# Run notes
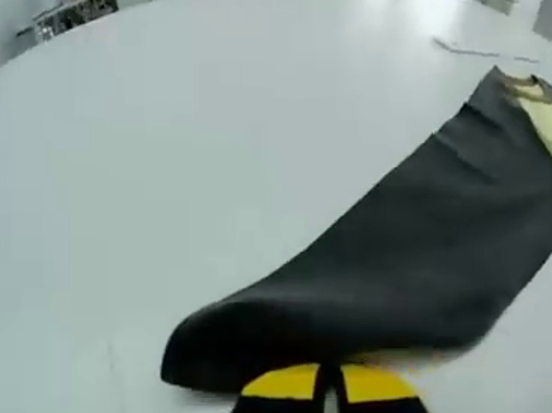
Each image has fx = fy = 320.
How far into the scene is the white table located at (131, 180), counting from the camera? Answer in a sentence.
From where the picture was taken, the white table located at (131, 180) is about 20.7 centimetres away.
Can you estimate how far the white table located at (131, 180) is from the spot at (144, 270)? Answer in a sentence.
distance from the spot at (144, 270) to the white table located at (131, 180) is roughly 7.7 centimetres
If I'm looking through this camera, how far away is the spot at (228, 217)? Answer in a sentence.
From where the picture was taken, the spot at (228, 217) is about 18.1 centimetres away.
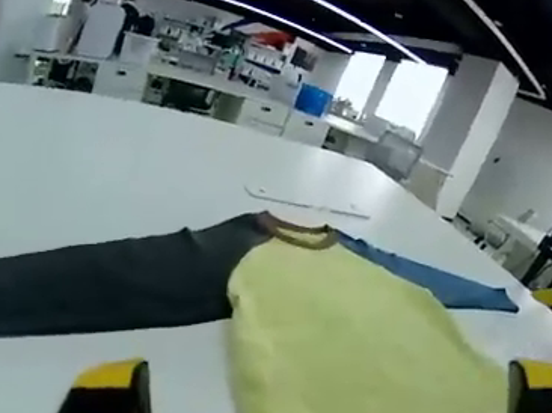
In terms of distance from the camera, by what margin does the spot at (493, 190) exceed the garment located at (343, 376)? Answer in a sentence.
Relative to the garment located at (343, 376), the spot at (493, 190) is further back by 410.2 centimetres.
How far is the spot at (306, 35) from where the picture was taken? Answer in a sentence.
The scene depth at the spot at (306, 35) is 627.3 centimetres.
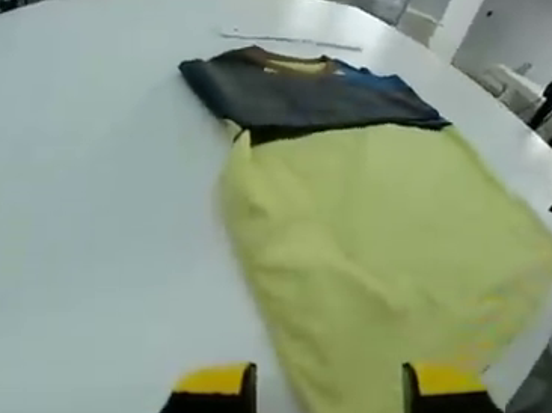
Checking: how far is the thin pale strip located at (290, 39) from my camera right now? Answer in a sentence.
The camera sees the thin pale strip located at (290, 39) at a depth of 51.1 centimetres.
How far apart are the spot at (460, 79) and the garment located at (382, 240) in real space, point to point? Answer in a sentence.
The vector from the spot at (460, 79) to the garment located at (382, 240) has a length of 74.9 centimetres.
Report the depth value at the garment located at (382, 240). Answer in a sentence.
The camera is separated from the garment located at (382, 240) by 21.5 centimetres.
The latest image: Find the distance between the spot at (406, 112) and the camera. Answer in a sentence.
The z-distance from the camera to the spot at (406, 112) is 37.9 centimetres.
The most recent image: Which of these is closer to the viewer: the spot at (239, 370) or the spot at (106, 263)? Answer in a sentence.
Of the spot at (239, 370) and the spot at (106, 263), the lower depth value goes to the spot at (239, 370).
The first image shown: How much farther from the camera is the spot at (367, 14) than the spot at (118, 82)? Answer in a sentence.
The spot at (367, 14) sits deeper in the scene than the spot at (118, 82), by 17.0 centimetres.
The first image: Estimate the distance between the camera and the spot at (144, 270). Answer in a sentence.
The spot at (144, 270) lies at roughly 16.0 centimetres from the camera.
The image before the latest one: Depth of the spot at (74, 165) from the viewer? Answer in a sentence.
The distance from the camera to the spot at (74, 165) is 45.2 centimetres.
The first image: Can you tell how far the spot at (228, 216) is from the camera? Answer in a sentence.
The range from the camera to the spot at (228, 216) is 18.2 centimetres.
